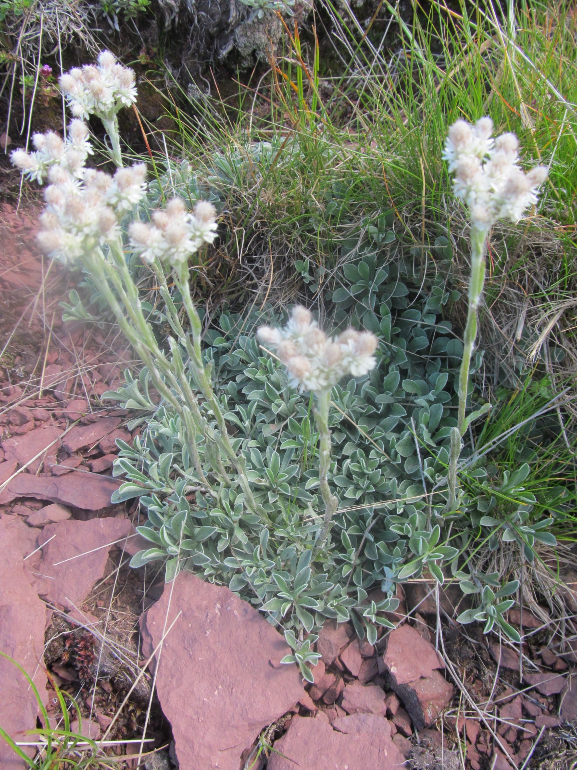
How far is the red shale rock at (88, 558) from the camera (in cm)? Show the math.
Edge pixels: (39, 535), (128, 535)
Real size ≈ 2.9 cm
Apparent size = 128 - 39 = 89 px
Focal length ≈ 710 px
Depth = focal length · real size / apparent size = 710 · 2.9 / 89 = 23.1 cm
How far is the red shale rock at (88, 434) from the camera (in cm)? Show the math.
Edge pixels: (62, 443), (120, 422)
Real size ≈ 2.3 cm
Apparent size = √((120 - 62)² + (443 - 422)²) = 62 px
Depth = focal length · real size / apparent size = 710 · 2.3 / 62 = 26.3 cm
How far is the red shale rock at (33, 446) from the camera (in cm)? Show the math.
Edge pixels: (4, 456), (63, 433)
Real size ≈ 2.4 cm
Apparent size = √((63 - 4)² + (456 - 433)²) = 63 px
Depth = focal length · real size / apparent size = 710 · 2.4 / 63 = 27.0 cm
